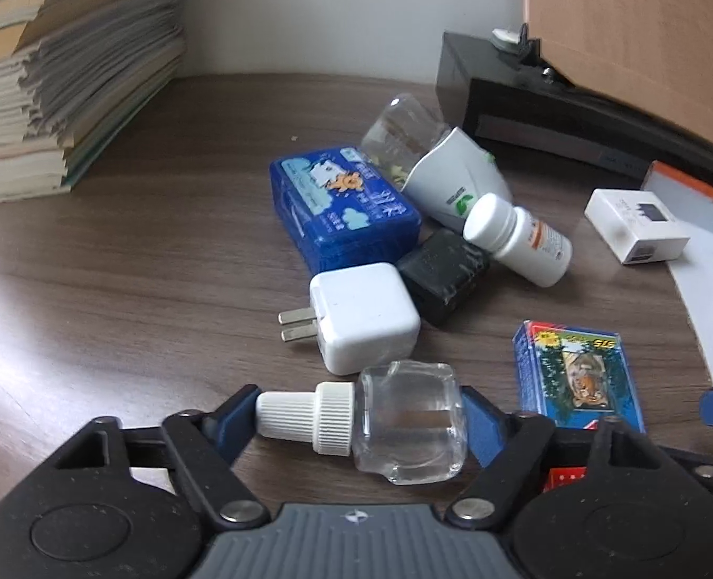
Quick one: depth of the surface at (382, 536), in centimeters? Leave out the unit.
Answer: 5
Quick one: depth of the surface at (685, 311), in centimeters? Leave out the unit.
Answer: 21
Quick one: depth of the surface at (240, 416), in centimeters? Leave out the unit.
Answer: 12
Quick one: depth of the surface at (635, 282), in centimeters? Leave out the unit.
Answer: 23
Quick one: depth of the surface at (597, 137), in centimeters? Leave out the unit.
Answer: 30
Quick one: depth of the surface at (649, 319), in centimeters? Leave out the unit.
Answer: 21
